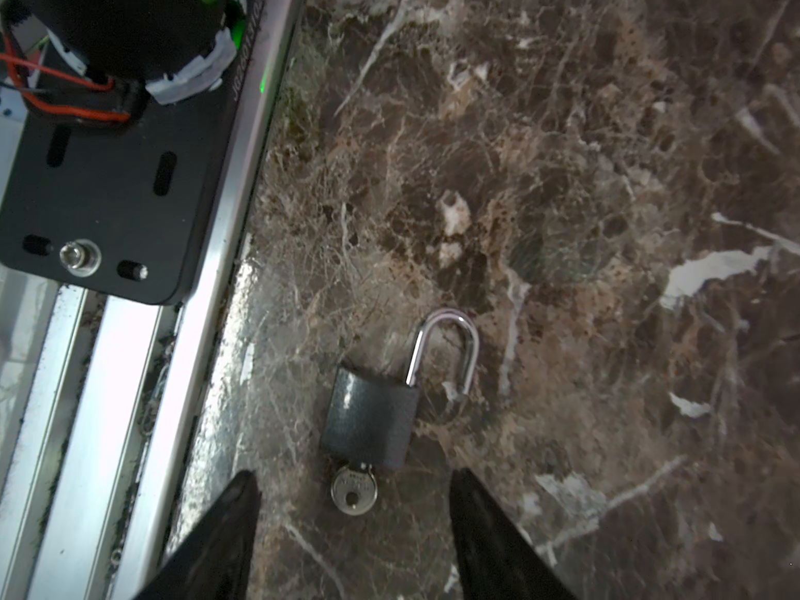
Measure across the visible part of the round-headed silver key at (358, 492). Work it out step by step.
Physical span ≈ 1.8 cm
Edge pixels: (331, 486), (377, 497)
Span in pixels = √((377 - 331)² + (497 - 486)²) = 47 px
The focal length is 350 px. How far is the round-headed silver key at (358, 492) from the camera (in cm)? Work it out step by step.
Distance = focal length × physical span / span in pixels = 350 × 1.8 / 47 = 13.4 cm
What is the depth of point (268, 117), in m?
0.140
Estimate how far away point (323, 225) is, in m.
0.138
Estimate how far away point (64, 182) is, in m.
0.126
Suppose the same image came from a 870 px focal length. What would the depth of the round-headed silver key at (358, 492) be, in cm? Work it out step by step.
Distance = focal length × physical span / span in pixels = 870 × 1.8 / 47 = 33.3 cm
